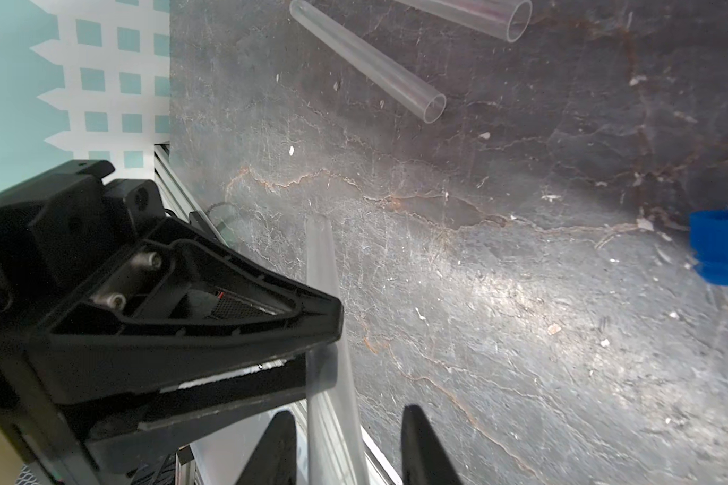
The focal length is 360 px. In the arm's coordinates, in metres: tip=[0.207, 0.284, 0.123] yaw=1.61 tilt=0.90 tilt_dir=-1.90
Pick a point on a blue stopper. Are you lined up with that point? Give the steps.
Blue stopper: at (725, 231)
Where the gripper would land if it went straight down: (528, 323)
Offset right in the picture ~ 0.057 m
Offset up in the picture ~ 0.050 m
Picture right, in the arm's axes = (cos(yaw), sin(yaw)) = (cos(1.61), sin(1.61)) = (-0.039, 0.999)
Picture up, in the arm's axes = (-sin(yaw), cos(yaw)) = (-0.999, -0.039)
Move = offset right * picture right + offset up * picture up = 0.057 * (-0.039, 0.999) + 0.050 * (-0.999, -0.039) = (-0.052, 0.055) m
Target = tip + move = (0.207, 0.284) + (-0.052, 0.055) = (0.155, 0.339) m
Length of the move = sqrt((-0.052)**2 + 0.055**2) = 0.076 m
Lined up (within 0.02 m)? 0.076 >= 0.02, so no
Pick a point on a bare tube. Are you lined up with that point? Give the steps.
Bare tube: at (487, 10)
Where the gripper would land if it went straight down: (528, 323)
Offset right in the picture ~ -0.029 m
Offset up in the picture ~ 0.132 m
Picture right, in the arm's axes = (cos(yaw), sin(yaw)) = (cos(1.61), sin(1.61)) = (-0.039, 0.999)
Picture up, in the arm's axes = (-sin(yaw), cos(yaw)) = (-0.999, -0.039)
Move = offset right * picture right + offset up * picture up = -0.029 * (-0.039, 0.999) + 0.132 * (-0.999, -0.039) = (-0.131, -0.034) m
Target = tip + move = (0.207, 0.284) + (-0.131, -0.034) = (0.076, 0.250) m
Length of the move = sqrt((-0.131)**2 + (-0.034)**2) = 0.135 m
Lined up (within 0.02 m)? 0.135 >= 0.02, so no
